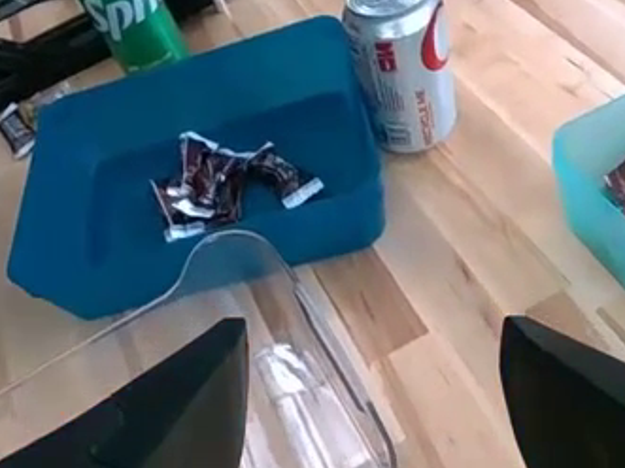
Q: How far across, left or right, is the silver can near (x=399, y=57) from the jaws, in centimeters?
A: It's 3.3 centimeters right.
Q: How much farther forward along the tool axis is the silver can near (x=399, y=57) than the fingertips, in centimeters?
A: 30.1 centimeters forward.
